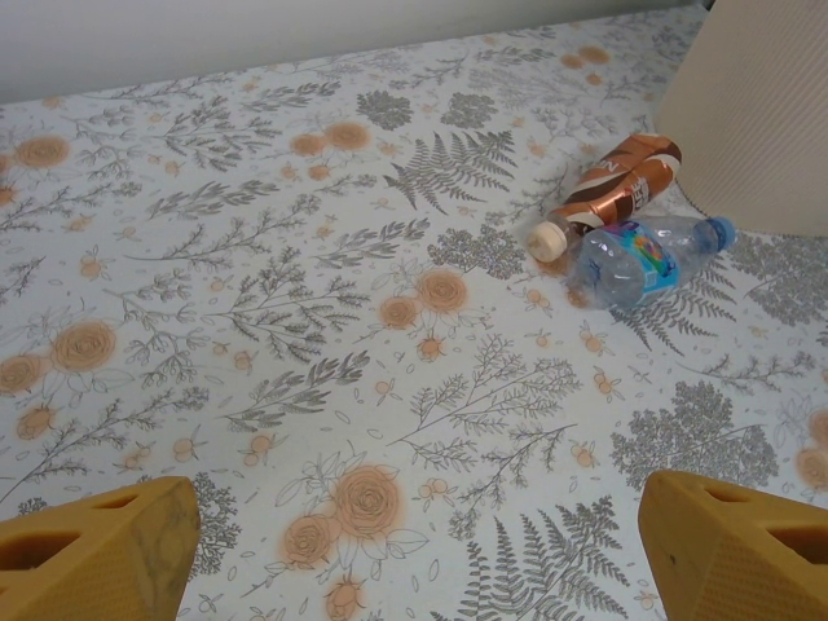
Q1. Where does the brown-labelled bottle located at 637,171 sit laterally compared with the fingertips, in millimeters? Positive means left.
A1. -191

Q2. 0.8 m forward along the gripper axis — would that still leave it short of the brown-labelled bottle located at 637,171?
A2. nope

